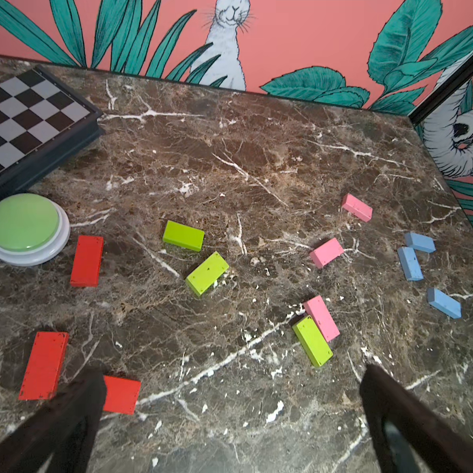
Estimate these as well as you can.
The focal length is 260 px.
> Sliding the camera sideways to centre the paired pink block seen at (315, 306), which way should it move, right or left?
right
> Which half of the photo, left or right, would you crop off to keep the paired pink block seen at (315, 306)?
left
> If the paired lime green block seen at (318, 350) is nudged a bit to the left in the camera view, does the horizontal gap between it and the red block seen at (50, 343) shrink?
yes
